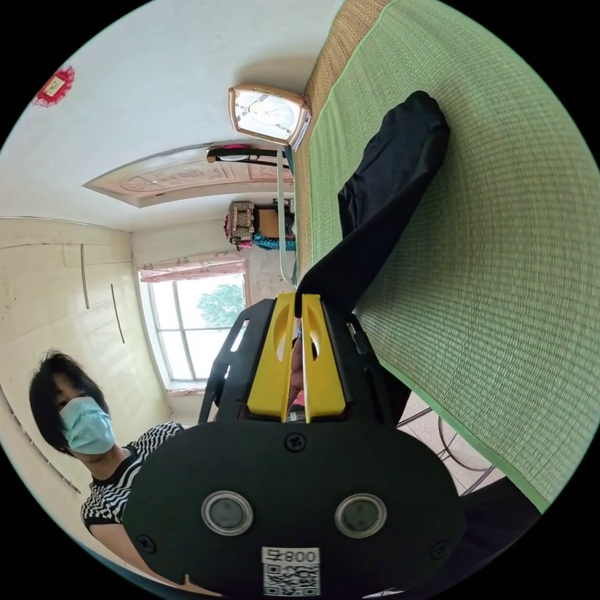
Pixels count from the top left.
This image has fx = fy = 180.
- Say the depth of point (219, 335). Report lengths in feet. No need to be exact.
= 13
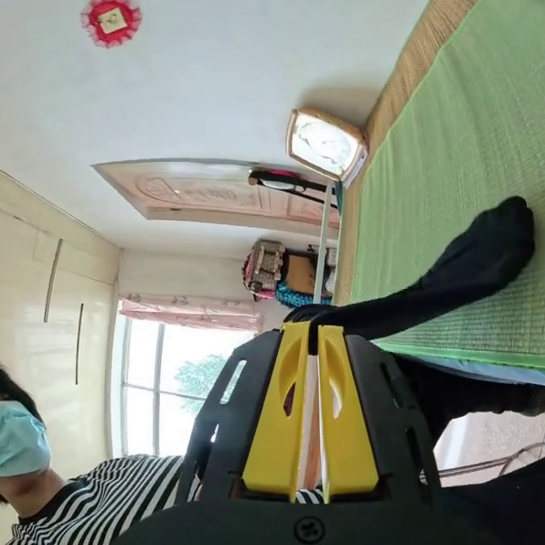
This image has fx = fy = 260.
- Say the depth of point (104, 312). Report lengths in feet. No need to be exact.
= 12
